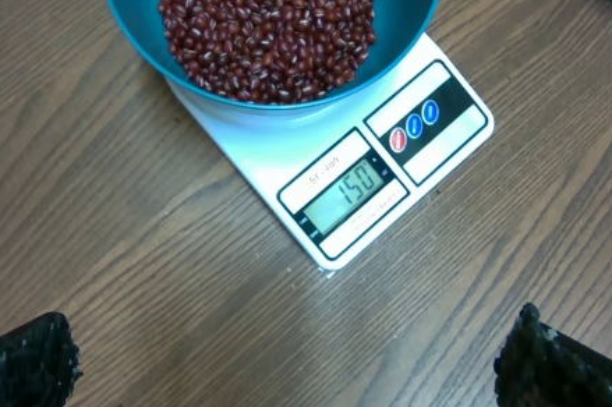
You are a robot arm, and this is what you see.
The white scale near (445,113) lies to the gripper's right.
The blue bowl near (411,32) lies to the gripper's right.
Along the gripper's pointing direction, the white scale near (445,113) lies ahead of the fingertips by 21 centimetres.
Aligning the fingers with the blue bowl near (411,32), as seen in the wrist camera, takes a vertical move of 4 centimetres up.
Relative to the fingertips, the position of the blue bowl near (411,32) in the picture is higher.
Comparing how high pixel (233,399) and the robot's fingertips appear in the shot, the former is lower.
